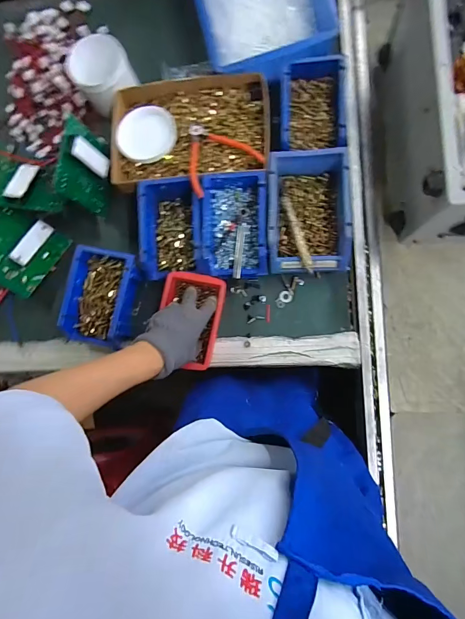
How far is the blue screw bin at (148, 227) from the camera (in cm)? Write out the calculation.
Opposite edges: (158, 179), (163, 279)
Actual span ≈ 17.0 cm
Span in the image = sqrt((163 - 158)^2 + (279 - 179)^2) = 100 px
Focal length ≈ 350 px
Distance from the camera = focal length * actual span / span in the image = 350 * 17.0 / 100 = 59.5 cm
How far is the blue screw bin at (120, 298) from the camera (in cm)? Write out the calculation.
Opposite edges: (109, 250), (91, 344)
Actual span ≈ 16.3 cm
Span in the image = sqrt((109 - 91)^2 + (344 - 250)^2) = 96 px
Distance from the camera = focal length * actual span / span in the image = 350 * 16.3 / 96 = 59.4 cm
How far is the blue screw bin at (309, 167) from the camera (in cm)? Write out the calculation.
Opposite edges: (319, 150), (319, 271)
Actual span ≈ 19.6 cm
Span in the image = 271 - 150 = 121 px
Distance from the camera = focal length * actual span / span in the image = 350 * 19.6 / 121 = 56.7 cm
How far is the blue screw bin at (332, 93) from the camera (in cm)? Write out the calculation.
Opposite edges: (312, 58), (312, 149)
Actual span ≈ 15.1 cm
Span in the image = 149 - 58 = 91 px
Distance from the camera = focal length * actual span / span in the image = 350 * 15.1 / 91 = 58.1 cm
